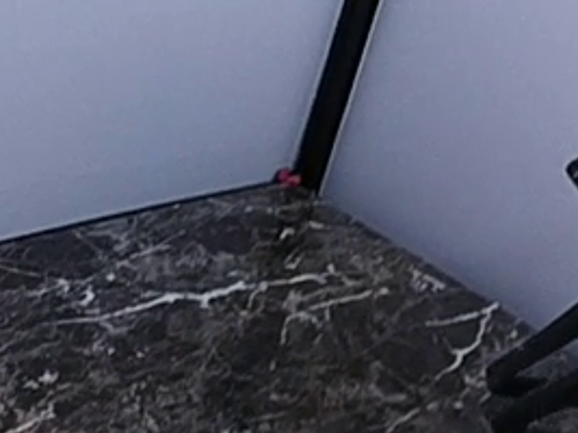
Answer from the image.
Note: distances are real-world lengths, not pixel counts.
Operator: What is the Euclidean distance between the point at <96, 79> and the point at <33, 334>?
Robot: 0.25 meters
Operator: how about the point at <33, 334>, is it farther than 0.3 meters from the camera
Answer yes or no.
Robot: Yes
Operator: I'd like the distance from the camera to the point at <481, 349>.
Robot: 0.65 meters
